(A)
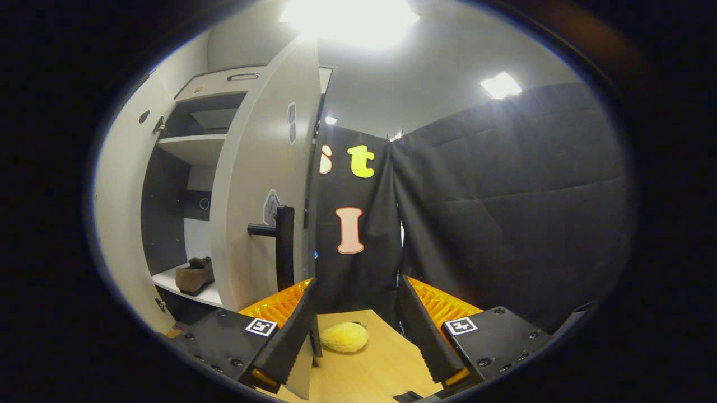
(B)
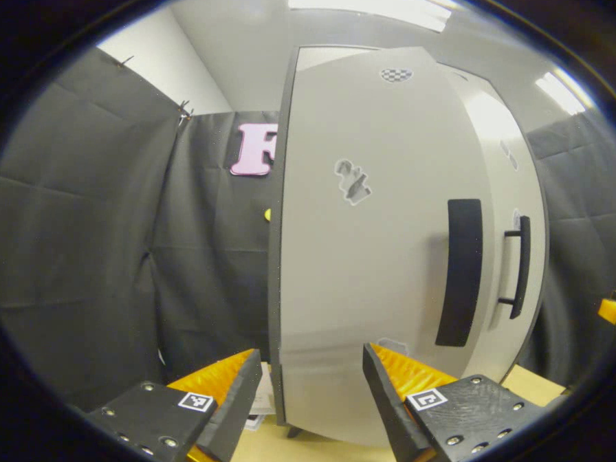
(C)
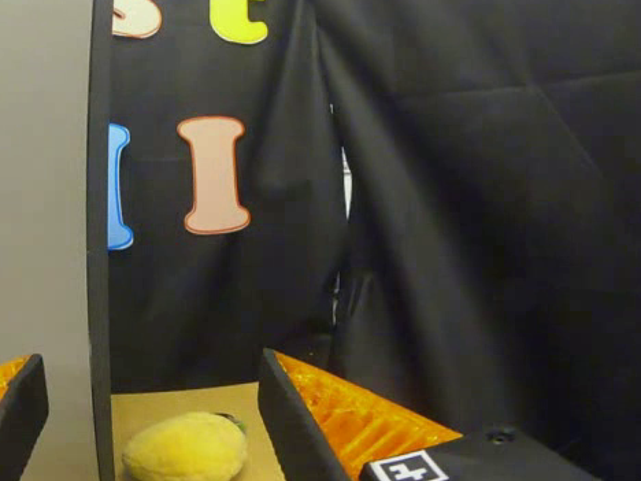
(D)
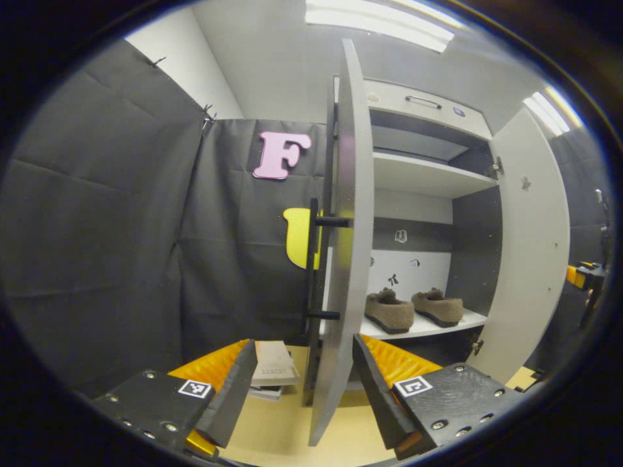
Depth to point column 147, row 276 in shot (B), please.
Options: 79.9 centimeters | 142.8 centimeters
79.9 centimeters

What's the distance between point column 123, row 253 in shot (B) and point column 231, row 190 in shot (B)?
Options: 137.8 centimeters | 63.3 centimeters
63.3 centimeters

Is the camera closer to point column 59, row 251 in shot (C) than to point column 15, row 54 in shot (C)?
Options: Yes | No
No

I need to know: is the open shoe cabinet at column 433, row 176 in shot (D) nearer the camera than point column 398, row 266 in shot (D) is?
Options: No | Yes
Yes

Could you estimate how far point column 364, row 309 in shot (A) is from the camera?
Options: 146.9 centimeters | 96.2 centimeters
96.2 centimeters

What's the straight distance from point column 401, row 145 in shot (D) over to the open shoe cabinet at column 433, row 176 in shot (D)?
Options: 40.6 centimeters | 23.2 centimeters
23.2 centimeters

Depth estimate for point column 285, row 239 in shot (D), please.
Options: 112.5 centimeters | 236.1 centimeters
112.5 centimeters

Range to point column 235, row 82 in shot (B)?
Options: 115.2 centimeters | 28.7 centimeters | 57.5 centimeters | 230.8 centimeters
230.8 centimeters

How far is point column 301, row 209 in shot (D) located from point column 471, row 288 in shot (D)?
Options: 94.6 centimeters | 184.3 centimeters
94.6 centimeters

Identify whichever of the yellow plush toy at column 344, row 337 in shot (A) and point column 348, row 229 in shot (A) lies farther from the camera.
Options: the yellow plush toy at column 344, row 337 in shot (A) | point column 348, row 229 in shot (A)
point column 348, row 229 in shot (A)

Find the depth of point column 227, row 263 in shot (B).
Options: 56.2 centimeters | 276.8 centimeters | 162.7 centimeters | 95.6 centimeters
95.6 centimeters

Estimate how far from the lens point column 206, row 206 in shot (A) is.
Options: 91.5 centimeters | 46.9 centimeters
46.9 centimeters

